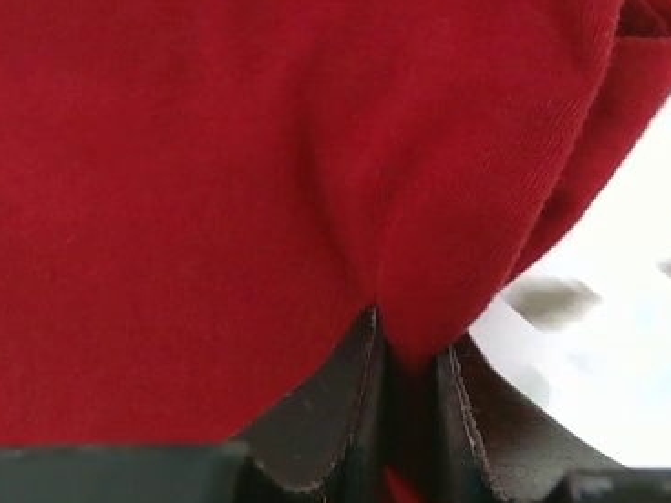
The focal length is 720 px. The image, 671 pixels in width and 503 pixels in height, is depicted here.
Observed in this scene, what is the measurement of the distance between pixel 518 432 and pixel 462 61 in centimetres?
6.4

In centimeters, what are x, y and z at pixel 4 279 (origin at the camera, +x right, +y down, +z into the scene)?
(-6.6, 0.6, 15.2)

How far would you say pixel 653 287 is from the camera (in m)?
0.159

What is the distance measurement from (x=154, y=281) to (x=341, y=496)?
0.295ft

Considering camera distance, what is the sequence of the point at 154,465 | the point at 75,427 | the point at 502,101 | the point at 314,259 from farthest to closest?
the point at 75,427 > the point at 314,259 > the point at 502,101 > the point at 154,465

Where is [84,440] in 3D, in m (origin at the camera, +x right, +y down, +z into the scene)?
(-0.054, 0.041, 0.162)

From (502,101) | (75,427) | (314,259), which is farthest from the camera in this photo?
(75,427)

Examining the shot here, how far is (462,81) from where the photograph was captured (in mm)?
118

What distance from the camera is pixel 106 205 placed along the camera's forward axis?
14.4 centimetres

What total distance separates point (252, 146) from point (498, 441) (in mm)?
78

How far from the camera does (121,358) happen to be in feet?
0.500

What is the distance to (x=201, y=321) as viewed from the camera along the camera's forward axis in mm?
147

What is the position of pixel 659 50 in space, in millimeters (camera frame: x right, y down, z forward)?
(59, -37, 124)

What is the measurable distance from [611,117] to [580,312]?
52mm

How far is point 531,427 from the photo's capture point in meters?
0.084

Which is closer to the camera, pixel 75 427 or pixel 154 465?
pixel 154 465

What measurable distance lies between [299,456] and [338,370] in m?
0.032

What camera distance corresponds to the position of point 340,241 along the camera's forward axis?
5.33 inches

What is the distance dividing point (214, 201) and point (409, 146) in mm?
41

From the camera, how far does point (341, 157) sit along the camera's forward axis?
0.128 meters

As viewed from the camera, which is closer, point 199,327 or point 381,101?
point 381,101

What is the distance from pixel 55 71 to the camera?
139mm

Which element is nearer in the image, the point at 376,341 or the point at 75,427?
the point at 376,341
